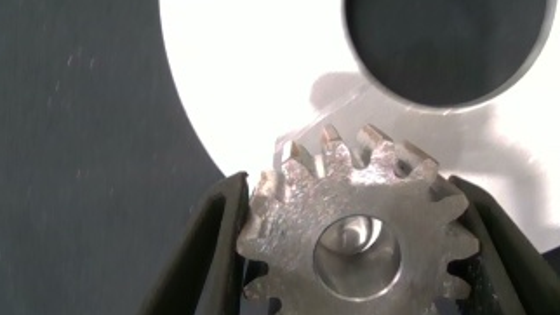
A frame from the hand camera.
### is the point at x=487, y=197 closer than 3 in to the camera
no

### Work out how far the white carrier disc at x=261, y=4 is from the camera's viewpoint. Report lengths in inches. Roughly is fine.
That's 6 in.

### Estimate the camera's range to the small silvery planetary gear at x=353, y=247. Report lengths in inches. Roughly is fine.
About 4 in.

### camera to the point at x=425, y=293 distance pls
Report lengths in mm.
It's roughly 99 mm from the lens.

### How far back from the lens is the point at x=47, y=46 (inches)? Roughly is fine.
I'd estimate 6 in.

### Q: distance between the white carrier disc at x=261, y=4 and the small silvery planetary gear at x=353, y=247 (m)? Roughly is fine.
It comes to 0.07 m.

